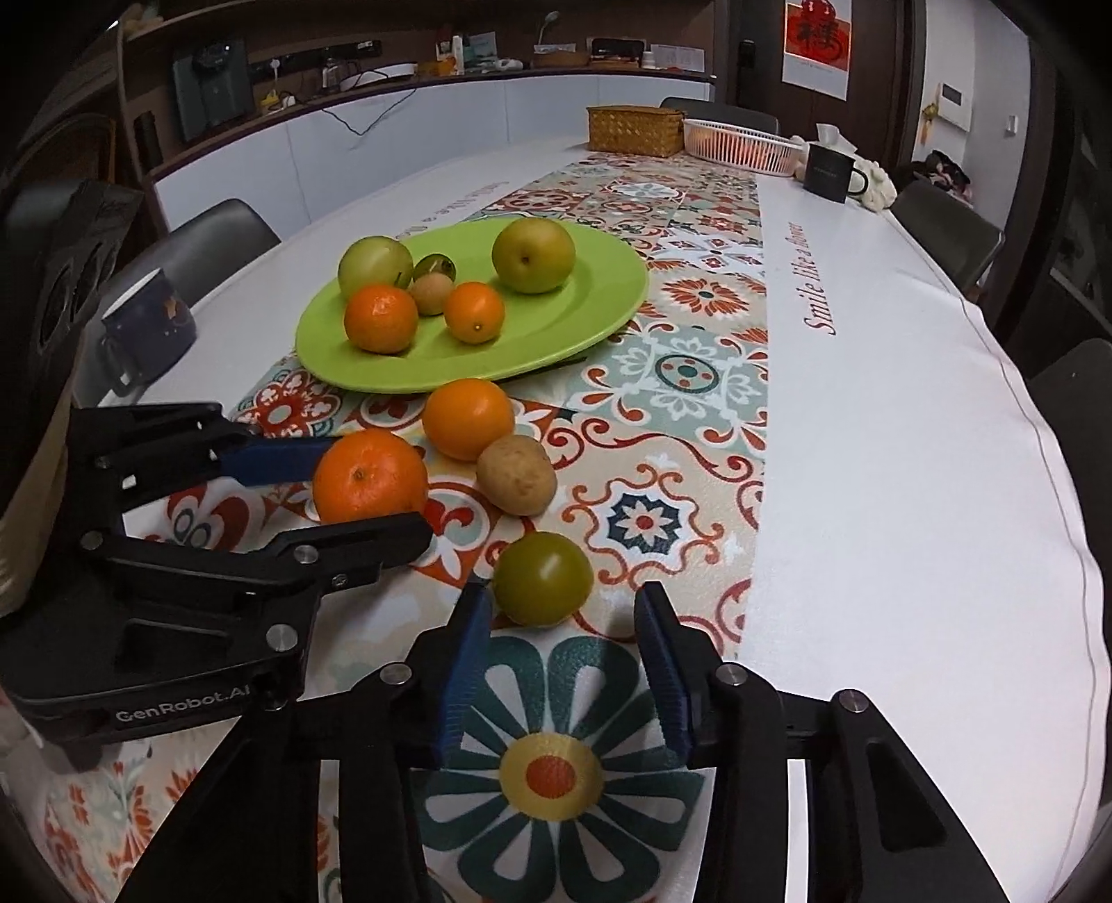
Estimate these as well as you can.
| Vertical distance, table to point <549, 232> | 0.05 m. |
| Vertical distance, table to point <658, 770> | 0.00 m. |
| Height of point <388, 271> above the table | 0.03 m. |
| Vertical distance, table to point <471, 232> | 0.02 m. |
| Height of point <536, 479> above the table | 0.02 m. |
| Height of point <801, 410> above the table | 0.00 m. |
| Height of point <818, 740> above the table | 0.05 m. |
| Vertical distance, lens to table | 0.13 m. |
